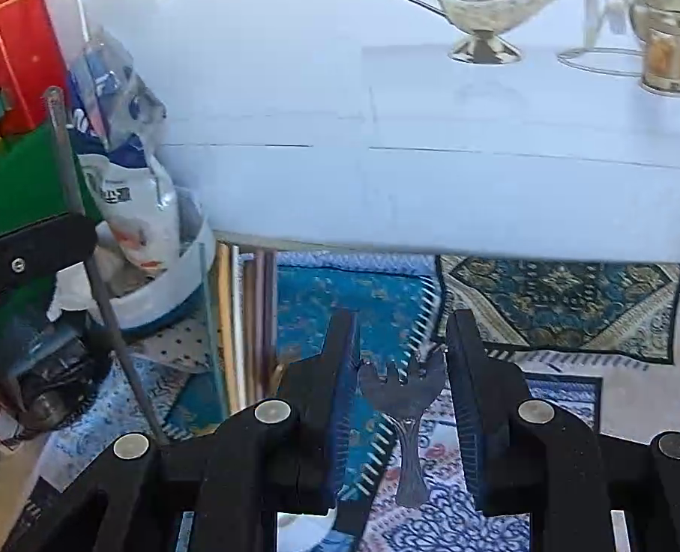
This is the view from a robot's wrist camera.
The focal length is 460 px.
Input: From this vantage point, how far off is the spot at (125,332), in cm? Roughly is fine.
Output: 48
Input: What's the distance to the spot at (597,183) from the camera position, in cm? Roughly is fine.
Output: 33
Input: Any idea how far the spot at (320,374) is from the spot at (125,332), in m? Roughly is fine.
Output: 0.45
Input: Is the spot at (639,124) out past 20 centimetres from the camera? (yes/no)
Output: yes
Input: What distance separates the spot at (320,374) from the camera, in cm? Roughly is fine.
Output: 10
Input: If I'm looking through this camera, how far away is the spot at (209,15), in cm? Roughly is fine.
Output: 37
